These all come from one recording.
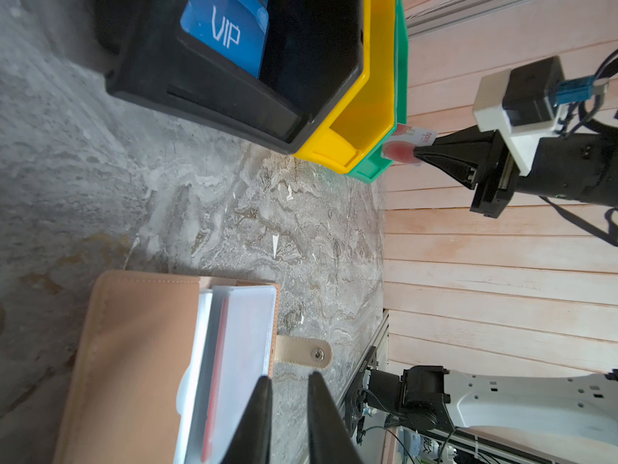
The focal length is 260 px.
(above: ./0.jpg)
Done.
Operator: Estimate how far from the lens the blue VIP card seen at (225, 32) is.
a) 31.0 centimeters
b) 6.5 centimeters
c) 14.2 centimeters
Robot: c
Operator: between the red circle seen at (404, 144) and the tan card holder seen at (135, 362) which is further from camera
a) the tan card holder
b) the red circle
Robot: b
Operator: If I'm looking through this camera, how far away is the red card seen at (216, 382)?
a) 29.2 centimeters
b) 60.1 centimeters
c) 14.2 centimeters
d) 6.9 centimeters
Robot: c
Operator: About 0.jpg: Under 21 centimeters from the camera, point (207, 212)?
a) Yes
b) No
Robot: a
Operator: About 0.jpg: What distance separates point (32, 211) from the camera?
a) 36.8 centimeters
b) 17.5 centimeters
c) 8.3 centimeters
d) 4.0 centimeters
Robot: c
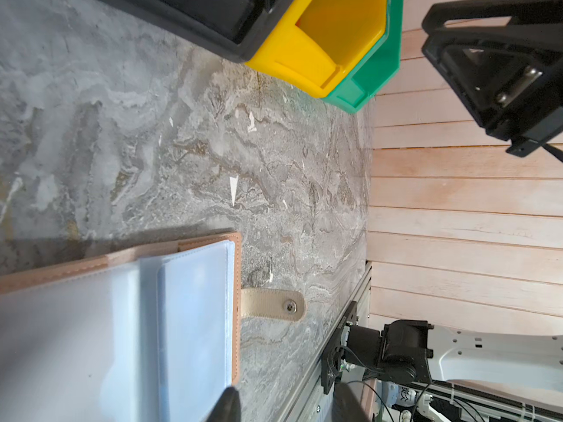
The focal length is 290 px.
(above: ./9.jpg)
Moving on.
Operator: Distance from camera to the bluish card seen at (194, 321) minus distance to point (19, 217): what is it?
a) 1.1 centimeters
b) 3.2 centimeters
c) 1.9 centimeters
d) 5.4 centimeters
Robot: d
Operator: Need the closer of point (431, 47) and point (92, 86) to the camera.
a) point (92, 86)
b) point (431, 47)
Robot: a
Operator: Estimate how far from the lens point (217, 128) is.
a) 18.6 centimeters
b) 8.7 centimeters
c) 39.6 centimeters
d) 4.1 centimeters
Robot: a
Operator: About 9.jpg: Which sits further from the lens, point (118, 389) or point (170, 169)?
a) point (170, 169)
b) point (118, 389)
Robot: a
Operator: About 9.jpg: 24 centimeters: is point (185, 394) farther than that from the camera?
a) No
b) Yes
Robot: a
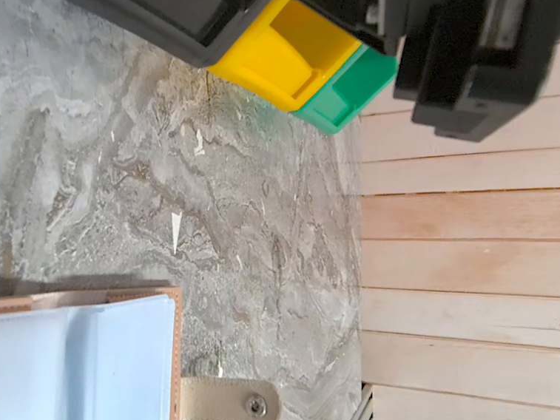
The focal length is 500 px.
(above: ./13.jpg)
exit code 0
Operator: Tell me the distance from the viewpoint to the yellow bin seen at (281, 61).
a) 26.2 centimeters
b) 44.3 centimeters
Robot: a
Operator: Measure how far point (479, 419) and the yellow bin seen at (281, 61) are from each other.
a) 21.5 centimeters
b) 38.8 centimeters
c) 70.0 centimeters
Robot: c
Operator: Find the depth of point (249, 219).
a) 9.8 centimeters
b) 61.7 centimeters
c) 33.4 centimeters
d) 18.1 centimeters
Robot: c
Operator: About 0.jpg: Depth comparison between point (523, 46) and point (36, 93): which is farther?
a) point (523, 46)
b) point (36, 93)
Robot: a
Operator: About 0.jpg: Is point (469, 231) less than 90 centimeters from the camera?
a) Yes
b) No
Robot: a
